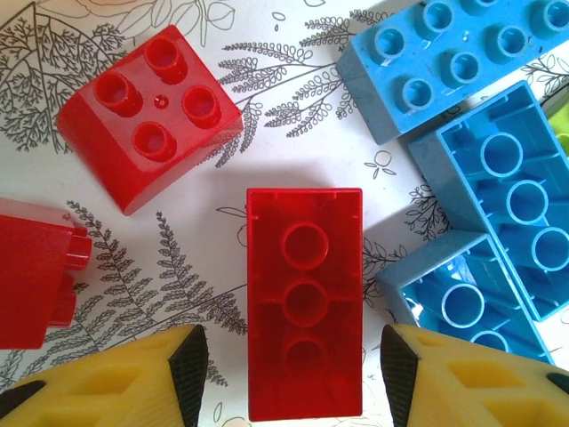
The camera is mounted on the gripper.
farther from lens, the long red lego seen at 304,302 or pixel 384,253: Pixel 384,253
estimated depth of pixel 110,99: 4 in
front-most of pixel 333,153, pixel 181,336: Pixel 181,336
